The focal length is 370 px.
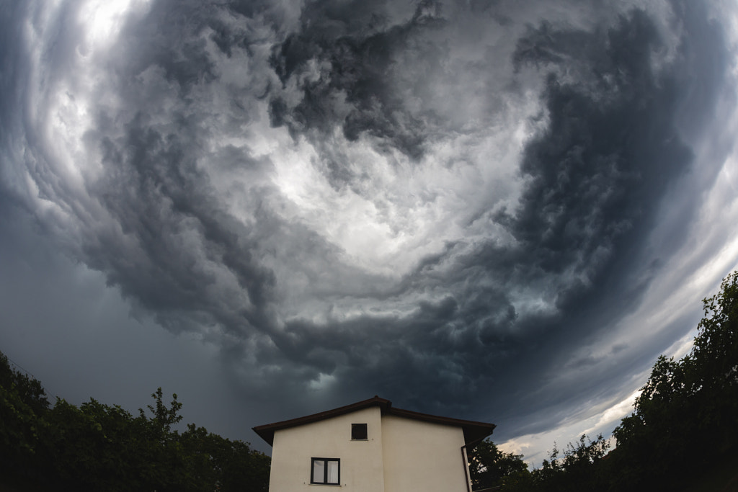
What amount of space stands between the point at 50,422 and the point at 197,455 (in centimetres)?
2631

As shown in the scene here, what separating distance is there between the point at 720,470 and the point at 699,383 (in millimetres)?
3466

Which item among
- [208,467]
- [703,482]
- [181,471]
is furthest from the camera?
[208,467]

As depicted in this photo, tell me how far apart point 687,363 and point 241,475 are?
43.3 m

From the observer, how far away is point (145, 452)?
650 inches

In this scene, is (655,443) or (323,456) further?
(323,456)

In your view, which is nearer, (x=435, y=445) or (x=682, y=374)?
(x=682, y=374)

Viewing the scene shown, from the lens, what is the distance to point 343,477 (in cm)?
2262

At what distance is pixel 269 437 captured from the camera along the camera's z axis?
25516 mm

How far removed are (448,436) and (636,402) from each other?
11.2 metres

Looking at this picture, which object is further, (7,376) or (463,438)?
(7,376)

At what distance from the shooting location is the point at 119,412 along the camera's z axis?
662 inches

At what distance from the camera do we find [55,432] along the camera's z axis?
44.8 ft

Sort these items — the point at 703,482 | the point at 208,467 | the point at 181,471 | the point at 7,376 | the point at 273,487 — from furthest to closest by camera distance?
1. the point at 7,376
2. the point at 208,467
3. the point at 273,487
4. the point at 181,471
5. the point at 703,482

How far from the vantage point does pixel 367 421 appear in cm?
2439

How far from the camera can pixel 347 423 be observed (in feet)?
80.0

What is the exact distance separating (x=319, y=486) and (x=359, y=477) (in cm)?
249

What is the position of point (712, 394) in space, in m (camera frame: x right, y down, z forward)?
(14.54, 6.29, 15.73)

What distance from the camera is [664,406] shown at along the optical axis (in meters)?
17.1

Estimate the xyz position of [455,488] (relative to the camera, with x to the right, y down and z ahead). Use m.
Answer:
(5.45, 15.19, 23.31)

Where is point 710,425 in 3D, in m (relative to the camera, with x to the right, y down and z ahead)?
(14.62, 7.67, 15.89)

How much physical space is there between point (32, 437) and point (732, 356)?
27.0 meters

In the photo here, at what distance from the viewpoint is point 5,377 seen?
35.8 m
